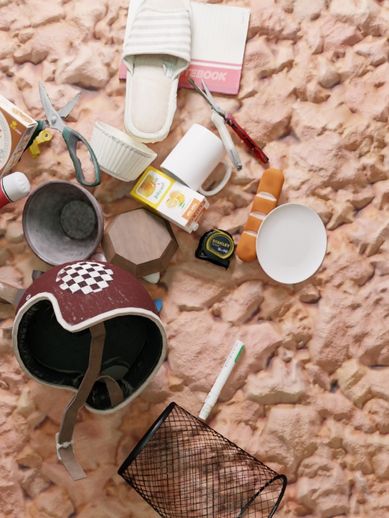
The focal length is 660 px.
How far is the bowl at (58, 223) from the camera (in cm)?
110.2
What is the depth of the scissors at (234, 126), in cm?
109.3
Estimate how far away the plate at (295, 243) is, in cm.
110.8
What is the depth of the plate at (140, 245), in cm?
110.4
